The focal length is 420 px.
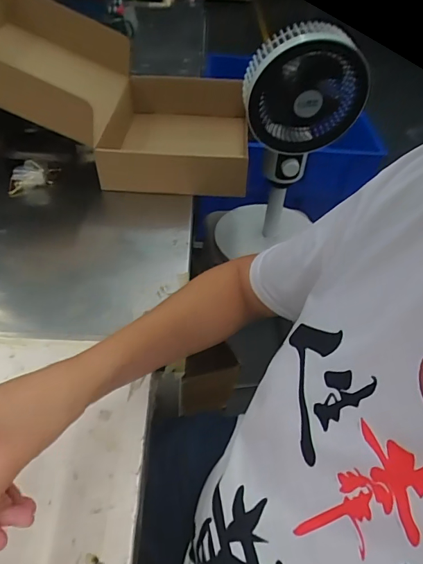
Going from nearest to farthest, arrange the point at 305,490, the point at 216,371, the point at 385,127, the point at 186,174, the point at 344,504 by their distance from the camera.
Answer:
the point at 344,504 < the point at 305,490 < the point at 186,174 < the point at 216,371 < the point at 385,127

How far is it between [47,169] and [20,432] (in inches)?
23.24

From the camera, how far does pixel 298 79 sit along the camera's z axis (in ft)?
2.336

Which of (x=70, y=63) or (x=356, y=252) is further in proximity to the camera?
(x=70, y=63)

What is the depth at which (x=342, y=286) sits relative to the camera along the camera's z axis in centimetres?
31.4

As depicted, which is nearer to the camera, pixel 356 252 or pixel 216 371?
pixel 356 252

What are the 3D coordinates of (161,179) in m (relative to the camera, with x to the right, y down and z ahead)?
(-0.086, -0.178, 0.727)

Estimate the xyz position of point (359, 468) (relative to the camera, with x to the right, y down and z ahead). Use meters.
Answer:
(0.091, 0.115, 0.257)

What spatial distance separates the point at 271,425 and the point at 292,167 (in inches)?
25.57

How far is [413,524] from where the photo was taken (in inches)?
8.48

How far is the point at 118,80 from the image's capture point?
3.000 ft

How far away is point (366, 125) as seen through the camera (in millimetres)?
1234

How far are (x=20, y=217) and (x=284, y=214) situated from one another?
631 mm

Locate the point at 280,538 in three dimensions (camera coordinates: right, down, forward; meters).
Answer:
(0.049, 0.181, 0.295)

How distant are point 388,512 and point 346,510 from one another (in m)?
0.033

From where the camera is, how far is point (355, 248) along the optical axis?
0.313m

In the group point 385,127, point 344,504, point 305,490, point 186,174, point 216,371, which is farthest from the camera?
point 385,127

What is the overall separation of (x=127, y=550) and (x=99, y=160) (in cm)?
56.5

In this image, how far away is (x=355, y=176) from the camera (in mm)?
1389

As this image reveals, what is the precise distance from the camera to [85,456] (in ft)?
1.420

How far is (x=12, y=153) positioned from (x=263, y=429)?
0.676m

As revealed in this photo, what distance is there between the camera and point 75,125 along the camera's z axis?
2.046 ft
